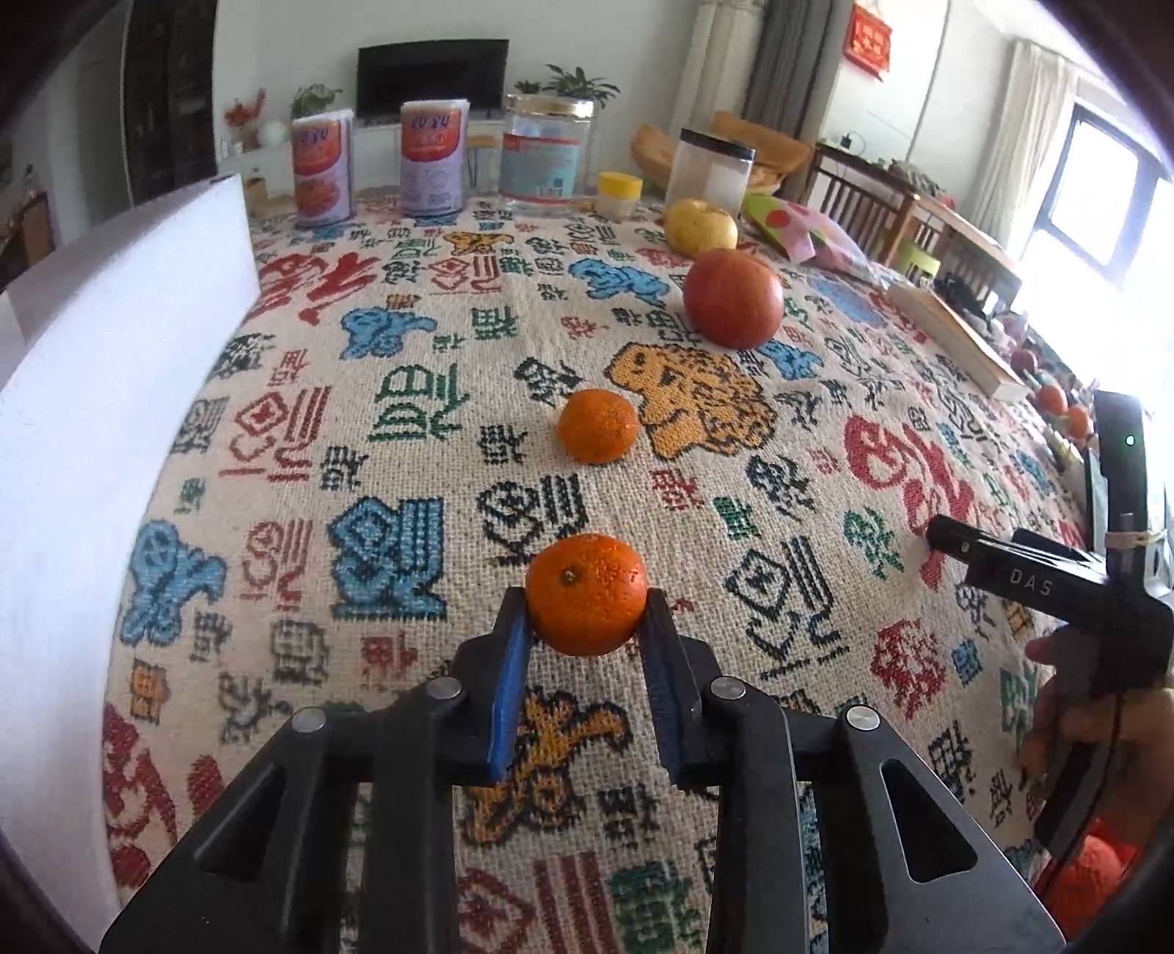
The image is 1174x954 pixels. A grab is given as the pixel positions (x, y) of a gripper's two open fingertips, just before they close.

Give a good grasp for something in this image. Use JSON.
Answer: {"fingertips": [[547, 395], [648, 490]]}

